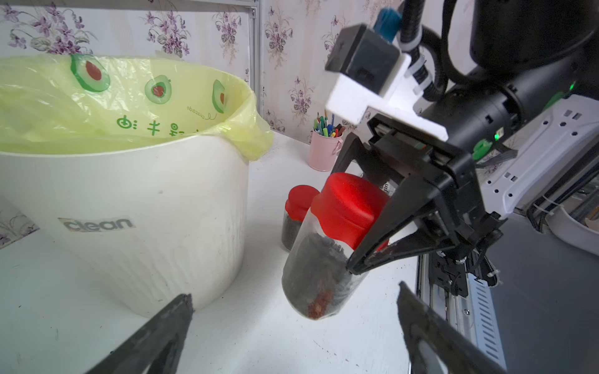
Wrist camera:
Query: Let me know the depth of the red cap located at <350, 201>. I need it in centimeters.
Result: About 16.0 cm.
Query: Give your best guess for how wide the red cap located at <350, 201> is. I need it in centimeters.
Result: About 4.7 cm.
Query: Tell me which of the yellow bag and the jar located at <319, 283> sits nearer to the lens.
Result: The jar.
